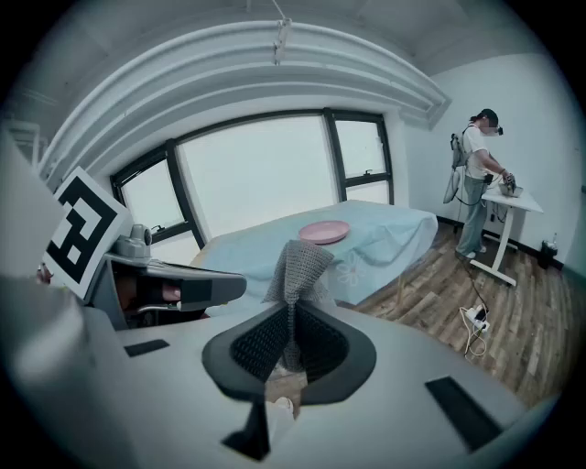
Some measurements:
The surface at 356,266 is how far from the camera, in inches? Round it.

21 inches.

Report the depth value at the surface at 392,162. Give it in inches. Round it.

61 inches.

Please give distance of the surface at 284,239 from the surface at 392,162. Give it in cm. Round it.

196 centimeters.

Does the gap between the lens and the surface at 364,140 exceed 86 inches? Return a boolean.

False

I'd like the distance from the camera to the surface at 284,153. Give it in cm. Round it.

136 centimeters.

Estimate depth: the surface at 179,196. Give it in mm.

1141 millimeters.

